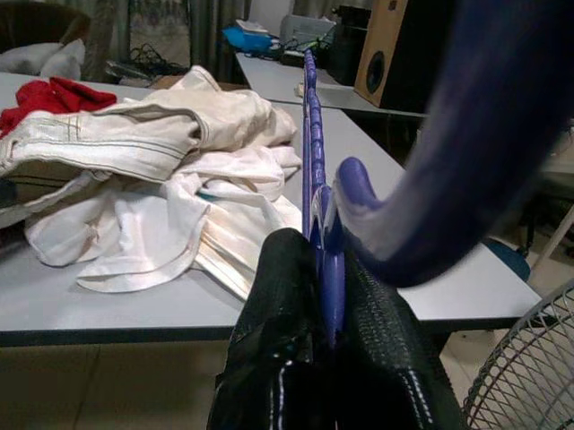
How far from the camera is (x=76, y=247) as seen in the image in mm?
306

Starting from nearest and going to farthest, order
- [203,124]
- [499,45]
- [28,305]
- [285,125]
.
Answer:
[499,45] → [28,305] → [203,124] → [285,125]

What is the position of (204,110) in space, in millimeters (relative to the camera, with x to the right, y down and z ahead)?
(-95, -118, 424)

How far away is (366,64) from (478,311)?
90.0 cm

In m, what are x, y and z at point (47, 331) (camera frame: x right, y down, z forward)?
(-0.168, 0.085, 0.258)

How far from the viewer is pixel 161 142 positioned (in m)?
0.348

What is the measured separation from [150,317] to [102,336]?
0.034 meters

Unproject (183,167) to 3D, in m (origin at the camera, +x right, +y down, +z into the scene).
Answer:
(-0.105, -0.045, 0.373)

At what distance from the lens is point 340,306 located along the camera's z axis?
0.067 metres

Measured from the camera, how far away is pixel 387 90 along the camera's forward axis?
951 millimetres

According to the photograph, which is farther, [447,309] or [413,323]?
[447,309]

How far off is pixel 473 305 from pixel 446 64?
13.93 inches

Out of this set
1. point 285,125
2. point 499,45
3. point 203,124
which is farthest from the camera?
point 285,125

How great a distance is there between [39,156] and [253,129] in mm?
273

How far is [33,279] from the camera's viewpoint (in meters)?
0.293

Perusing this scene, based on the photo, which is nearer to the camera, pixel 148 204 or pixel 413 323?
pixel 413 323

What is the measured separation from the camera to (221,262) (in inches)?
12.81

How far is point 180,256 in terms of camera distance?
0.318 meters

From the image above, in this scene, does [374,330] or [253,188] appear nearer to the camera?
[374,330]

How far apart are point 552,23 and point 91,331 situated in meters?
0.300

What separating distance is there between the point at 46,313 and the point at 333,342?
28.0 cm

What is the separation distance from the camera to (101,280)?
293 mm

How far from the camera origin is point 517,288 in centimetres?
38.2
